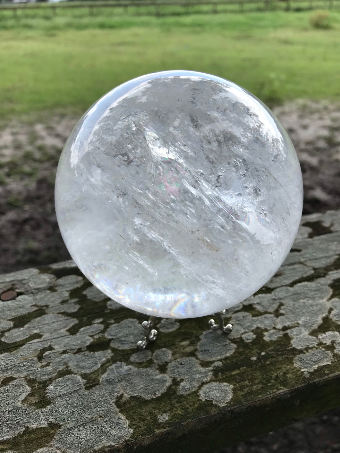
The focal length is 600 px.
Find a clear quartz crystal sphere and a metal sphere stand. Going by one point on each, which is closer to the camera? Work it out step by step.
Clear quartz crystal sphere: pixel (178, 194), depth ≈ 24.8 cm
Metal sphere stand: pixel (154, 331), depth ≈ 31.1 cm
Depths: 24.8 < 31.1
Closer to the camera: clear quartz crystal sphere
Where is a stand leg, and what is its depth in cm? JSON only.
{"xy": [148, 331], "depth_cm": 30.8}
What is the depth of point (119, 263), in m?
0.260
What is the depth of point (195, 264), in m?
0.254
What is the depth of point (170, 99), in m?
0.256
